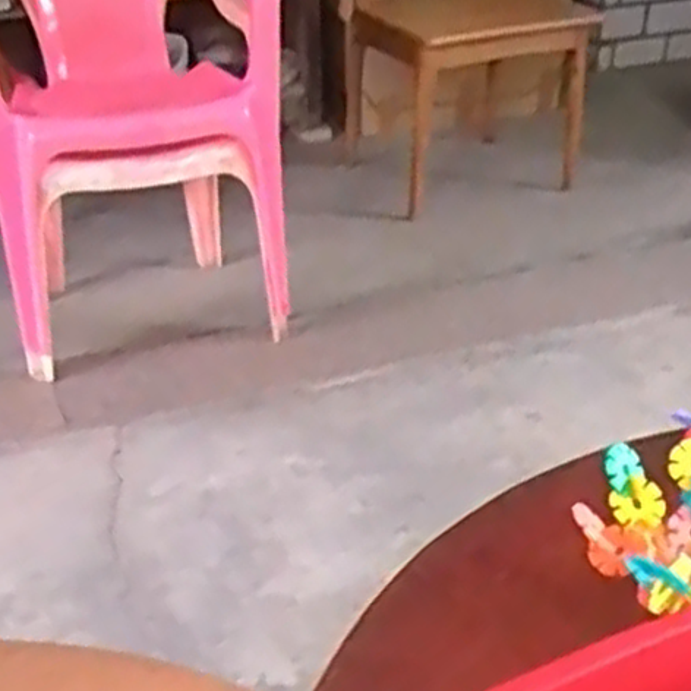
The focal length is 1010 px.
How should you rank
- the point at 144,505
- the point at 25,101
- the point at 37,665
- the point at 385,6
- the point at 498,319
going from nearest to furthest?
1. the point at 37,665
2. the point at 144,505
3. the point at 25,101
4. the point at 498,319
5. the point at 385,6

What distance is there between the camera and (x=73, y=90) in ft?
5.853

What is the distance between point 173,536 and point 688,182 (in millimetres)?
1423

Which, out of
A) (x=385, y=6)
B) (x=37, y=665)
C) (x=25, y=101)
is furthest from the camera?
(x=385, y=6)

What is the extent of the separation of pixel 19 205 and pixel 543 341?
917 mm

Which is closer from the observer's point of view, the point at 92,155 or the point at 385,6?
the point at 92,155

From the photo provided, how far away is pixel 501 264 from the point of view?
2219 millimetres

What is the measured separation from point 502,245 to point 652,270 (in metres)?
0.326

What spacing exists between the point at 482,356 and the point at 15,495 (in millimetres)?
805

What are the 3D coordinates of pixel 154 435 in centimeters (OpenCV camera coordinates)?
(-30.1, 14.2, 157.4)

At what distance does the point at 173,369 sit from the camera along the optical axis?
1.775 meters

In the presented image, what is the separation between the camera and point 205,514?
145.2 centimetres

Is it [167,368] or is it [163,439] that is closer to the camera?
[163,439]

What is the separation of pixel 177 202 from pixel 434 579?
58.77 inches

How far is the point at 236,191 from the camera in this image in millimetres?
1963

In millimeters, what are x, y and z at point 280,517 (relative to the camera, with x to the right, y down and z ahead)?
(-94, 249, 1450)

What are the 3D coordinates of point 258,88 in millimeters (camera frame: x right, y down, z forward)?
(-142, -412, 1662)

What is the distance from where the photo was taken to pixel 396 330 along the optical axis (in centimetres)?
188.5

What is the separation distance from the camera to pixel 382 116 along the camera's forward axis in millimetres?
2473

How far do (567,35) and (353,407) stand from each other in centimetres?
95.9

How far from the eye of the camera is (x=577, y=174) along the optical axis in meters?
2.373

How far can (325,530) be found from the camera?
1.455 m

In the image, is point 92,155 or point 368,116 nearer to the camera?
point 92,155
